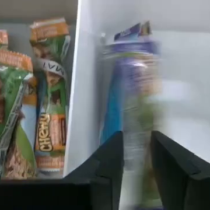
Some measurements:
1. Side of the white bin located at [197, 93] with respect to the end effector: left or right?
Right
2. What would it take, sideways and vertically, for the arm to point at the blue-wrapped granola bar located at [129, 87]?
Left by 4 millimetres, then up by 26 millimetres
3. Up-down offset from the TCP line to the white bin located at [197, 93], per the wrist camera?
Up by 5 millimetres
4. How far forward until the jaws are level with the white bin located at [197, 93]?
Approximately 74 millimetres
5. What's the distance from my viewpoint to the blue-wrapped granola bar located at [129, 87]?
Approximately 112 millimetres
